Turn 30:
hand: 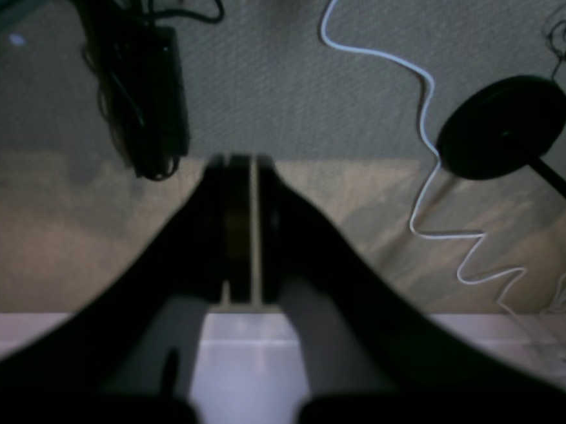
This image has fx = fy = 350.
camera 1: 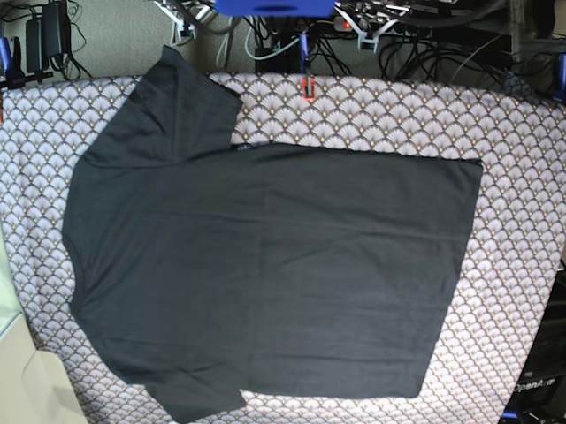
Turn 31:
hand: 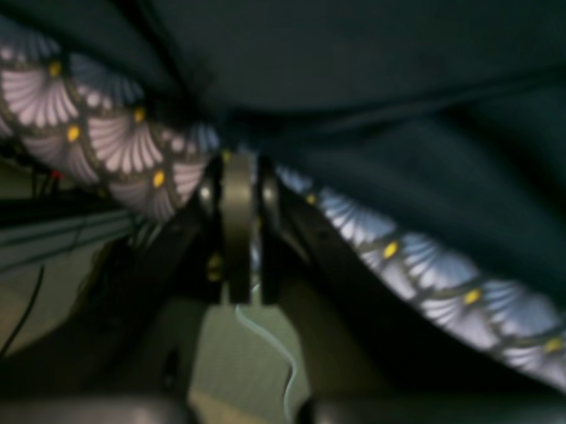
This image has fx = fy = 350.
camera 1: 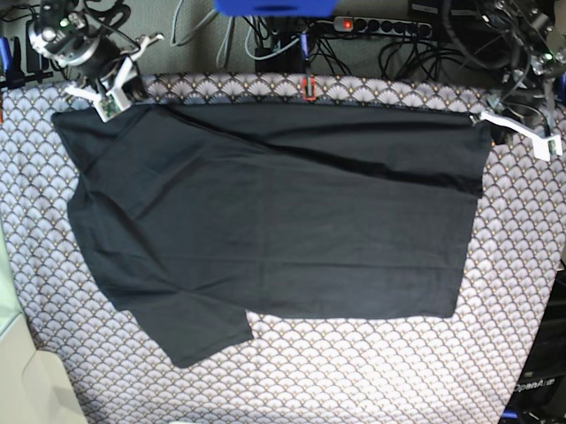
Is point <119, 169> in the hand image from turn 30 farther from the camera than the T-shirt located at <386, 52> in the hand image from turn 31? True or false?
True
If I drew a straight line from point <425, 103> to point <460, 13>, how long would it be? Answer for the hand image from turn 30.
14.1 cm
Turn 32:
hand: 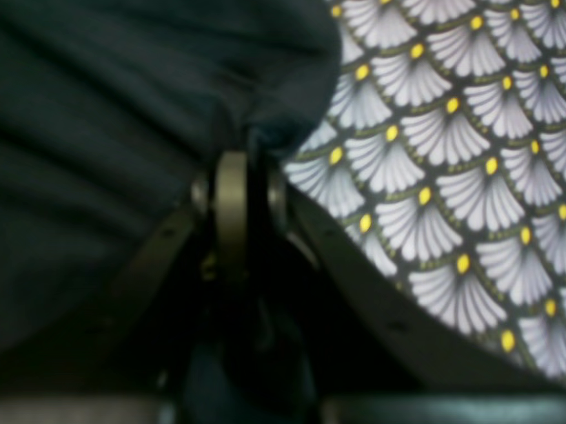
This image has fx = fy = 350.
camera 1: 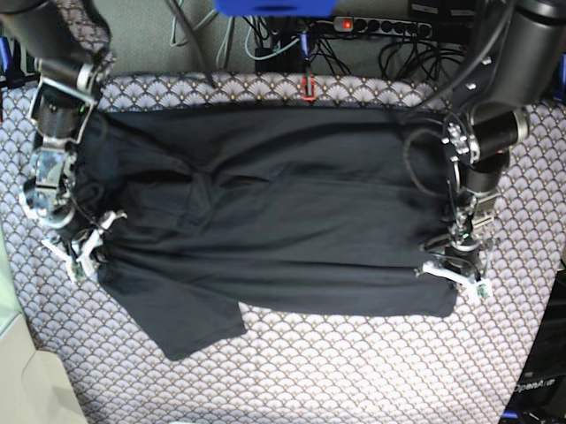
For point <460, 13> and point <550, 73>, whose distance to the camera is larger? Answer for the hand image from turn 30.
Point <550, 73>
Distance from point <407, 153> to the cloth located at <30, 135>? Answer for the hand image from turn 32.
13.9 cm
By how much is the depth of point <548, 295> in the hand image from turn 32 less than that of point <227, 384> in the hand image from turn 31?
72.7 cm
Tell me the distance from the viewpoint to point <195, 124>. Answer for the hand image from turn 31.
13.8 cm
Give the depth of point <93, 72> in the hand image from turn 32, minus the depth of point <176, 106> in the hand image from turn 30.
-41.8 cm
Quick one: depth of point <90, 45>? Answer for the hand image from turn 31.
12.6 cm
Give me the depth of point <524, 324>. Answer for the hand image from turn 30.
118.5 cm
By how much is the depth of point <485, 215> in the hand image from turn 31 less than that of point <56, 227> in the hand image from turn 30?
57.4 cm
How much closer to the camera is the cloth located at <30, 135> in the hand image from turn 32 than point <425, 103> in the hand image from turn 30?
51.8 cm
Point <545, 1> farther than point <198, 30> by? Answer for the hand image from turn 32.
4.7 cm
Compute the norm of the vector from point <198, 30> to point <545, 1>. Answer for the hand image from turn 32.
16.4 cm
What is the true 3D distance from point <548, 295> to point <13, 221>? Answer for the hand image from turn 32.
19.6 cm
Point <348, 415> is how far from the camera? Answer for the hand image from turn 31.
3.8 cm
